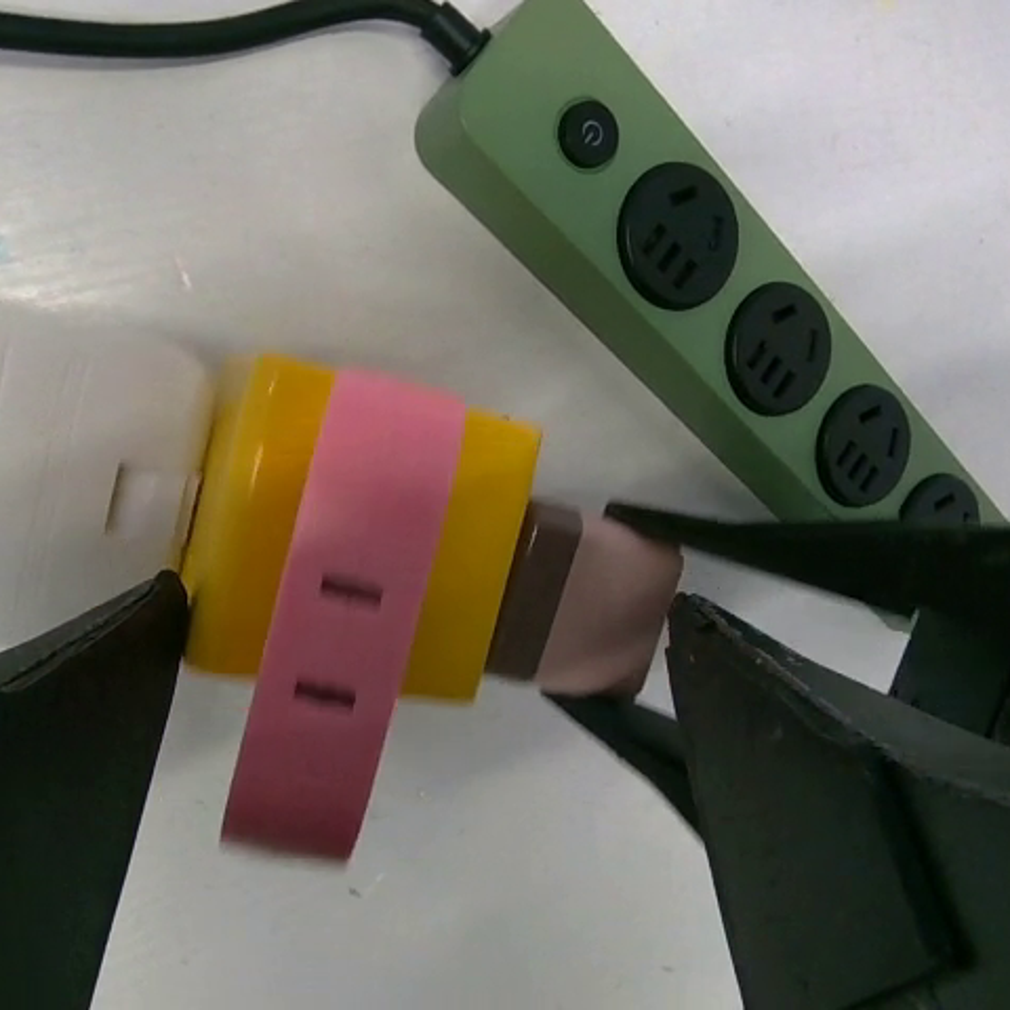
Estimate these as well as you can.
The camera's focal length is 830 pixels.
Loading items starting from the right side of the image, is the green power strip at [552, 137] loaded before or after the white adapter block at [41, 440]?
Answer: Before.
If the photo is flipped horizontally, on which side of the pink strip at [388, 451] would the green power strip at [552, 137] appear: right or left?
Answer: Left.
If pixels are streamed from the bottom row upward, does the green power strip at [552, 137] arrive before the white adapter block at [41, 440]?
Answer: No.
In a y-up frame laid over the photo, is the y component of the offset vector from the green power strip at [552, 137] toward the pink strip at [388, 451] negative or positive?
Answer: Negative.
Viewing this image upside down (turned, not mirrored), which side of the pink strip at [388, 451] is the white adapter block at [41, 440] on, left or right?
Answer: Right.
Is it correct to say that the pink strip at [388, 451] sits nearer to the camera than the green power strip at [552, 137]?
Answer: Yes.
